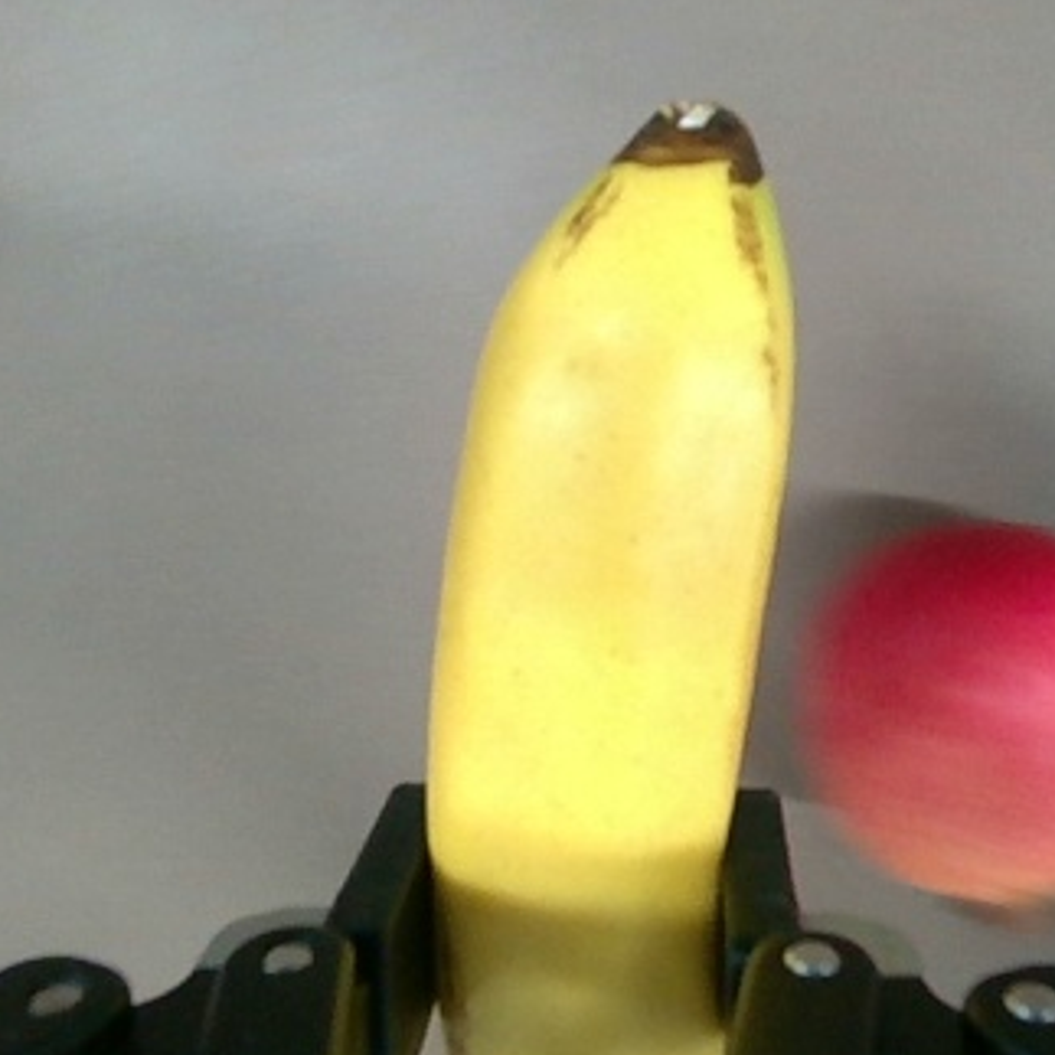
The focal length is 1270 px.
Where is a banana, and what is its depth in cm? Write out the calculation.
Position in the image: (625, 458)
Edges: (440, 632), (752, 667)
Size in pixels = √((752 − 440)² + (667 − 632)²) = 314 px
True size ≈ 3.4 cm
Depth = focal length × true size / size in pixels = 1270 × 3.4 / 314 = 13.8 cm
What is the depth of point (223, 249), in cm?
31.1
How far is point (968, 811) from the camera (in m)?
0.240
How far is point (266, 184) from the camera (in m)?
0.309
